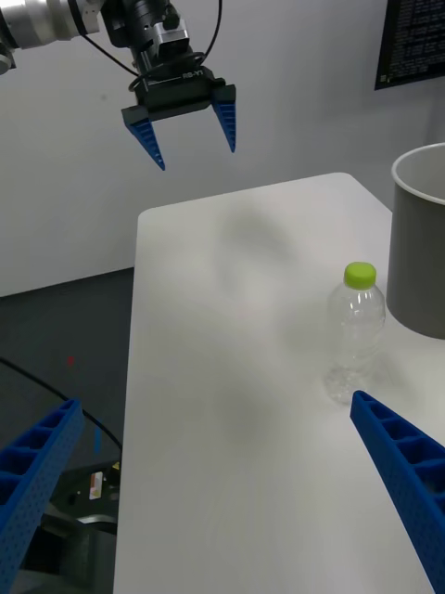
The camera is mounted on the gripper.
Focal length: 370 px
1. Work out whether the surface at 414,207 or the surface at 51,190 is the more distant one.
surface at 51,190
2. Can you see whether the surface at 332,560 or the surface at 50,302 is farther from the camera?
surface at 50,302
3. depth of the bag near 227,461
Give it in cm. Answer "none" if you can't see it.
none
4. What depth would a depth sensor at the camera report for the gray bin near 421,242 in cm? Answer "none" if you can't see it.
44.1
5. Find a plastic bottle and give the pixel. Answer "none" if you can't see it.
356,330
